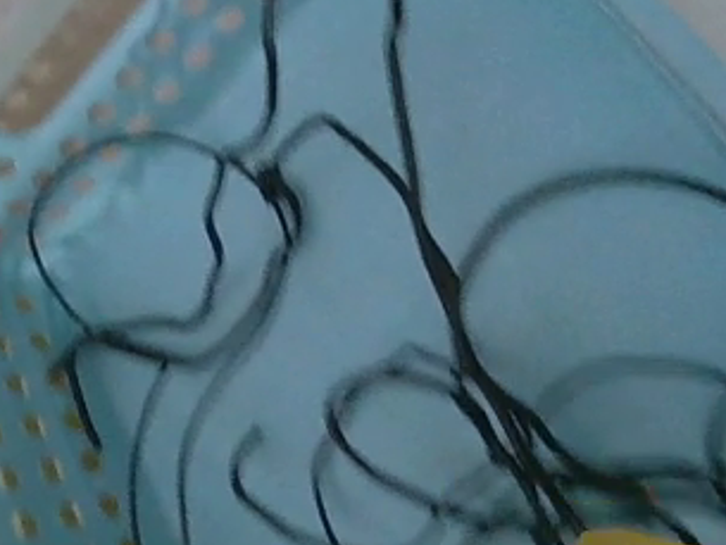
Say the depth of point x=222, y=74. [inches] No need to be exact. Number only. 11
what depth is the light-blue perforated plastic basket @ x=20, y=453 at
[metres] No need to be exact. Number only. 0.27
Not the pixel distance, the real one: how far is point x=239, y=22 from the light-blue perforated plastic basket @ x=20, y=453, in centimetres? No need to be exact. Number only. 14
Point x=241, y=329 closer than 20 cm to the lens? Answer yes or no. no
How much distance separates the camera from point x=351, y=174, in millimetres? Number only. 265
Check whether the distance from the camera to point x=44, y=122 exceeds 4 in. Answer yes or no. yes
